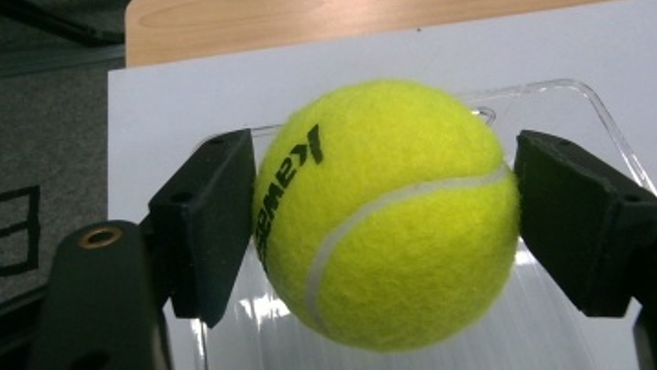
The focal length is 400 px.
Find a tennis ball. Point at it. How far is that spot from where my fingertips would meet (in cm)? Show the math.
Where the fingertips would meet: pixel (376, 175), depth ≈ 10.8 cm
Tennis ball: pixel (387, 211), depth ≈ 6.6 cm
Ahead = object depth - fingertip depth = 6.6 - 10.8 = -4.2 cm
Right of the fingertips ≈ 0.0 cm
Down from the fingertips ≈ 0.8 cm
Straight-line distance = √(ahead² + right² + down²) = √((-4.2)² + 0.0² + 0.8²) = 4.3 cm
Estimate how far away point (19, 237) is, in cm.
87.4
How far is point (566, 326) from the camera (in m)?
0.19
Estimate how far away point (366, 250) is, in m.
0.07
